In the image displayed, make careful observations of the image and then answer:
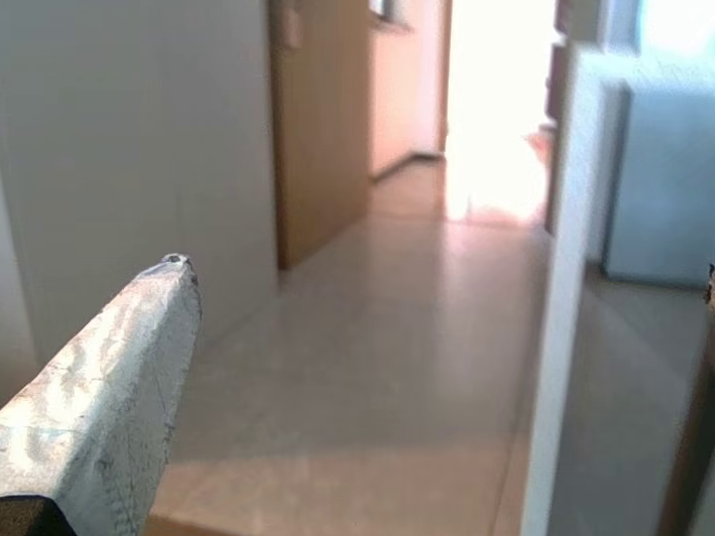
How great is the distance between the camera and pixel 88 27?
1.369m

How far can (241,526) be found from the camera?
1188 millimetres

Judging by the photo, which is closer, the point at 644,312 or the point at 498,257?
the point at 644,312

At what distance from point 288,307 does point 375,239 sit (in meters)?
0.847

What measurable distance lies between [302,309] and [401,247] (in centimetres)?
75.6

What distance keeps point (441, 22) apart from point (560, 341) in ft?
13.868

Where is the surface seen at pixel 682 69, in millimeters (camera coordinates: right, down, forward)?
(360, -221, 720)

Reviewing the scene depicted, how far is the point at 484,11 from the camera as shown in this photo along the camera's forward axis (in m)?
4.678

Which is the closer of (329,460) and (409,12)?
(329,460)

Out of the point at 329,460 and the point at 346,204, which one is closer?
the point at 329,460

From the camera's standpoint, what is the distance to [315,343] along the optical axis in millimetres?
1914

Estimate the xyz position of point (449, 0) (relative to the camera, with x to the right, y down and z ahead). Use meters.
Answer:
(0.645, -1.855, 4.661)

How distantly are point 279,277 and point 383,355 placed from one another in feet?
2.402

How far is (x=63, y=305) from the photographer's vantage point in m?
1.362

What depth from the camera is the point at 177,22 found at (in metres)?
1.643

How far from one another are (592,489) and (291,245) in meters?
1.560

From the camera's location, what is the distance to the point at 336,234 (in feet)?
9.818

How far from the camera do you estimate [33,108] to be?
125.7cm

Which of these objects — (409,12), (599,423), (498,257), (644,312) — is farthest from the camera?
(409,12)

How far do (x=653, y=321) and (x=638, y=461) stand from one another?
808mm

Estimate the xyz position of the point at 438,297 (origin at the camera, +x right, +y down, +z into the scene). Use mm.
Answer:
(281, 104, 2260)

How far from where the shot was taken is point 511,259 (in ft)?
8.642

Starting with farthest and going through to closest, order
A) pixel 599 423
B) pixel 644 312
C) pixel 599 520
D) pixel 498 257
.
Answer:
pixel 498 257
pixel 644 312
pixel 599 423
pixel 599 520
